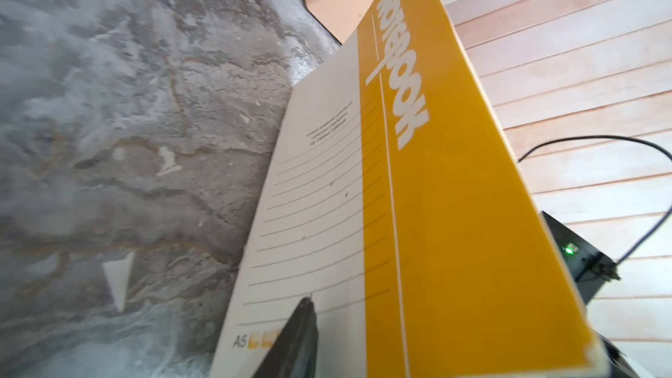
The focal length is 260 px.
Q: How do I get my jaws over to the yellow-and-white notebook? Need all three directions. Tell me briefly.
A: Estimate: 2.5 cm right, 4.1 cm up and 0.8 cm back.
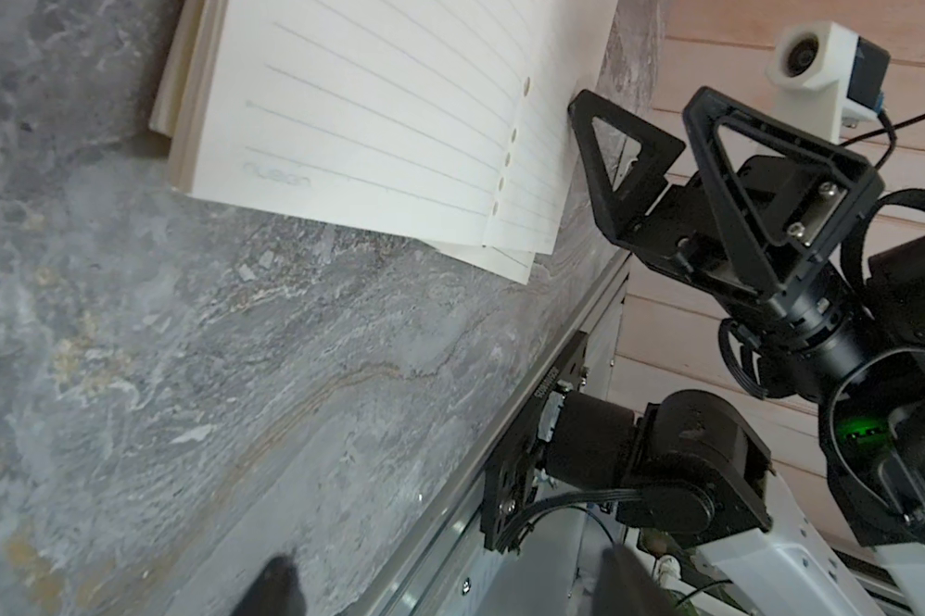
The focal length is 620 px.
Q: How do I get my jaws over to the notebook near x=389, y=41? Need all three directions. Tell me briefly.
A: Estimate: 1.6 cm left, 5.3 cm up and 10.6 cm forward.
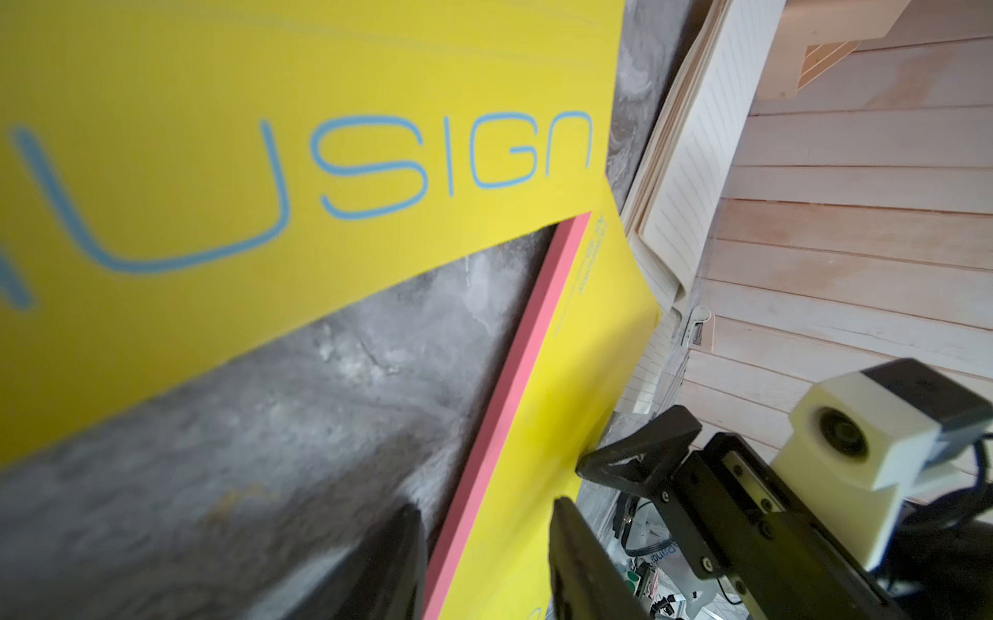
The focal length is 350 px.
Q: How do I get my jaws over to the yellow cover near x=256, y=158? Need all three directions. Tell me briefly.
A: Estimate: 2.7 cm left, 8.5 cm up and 1.8 cm back.
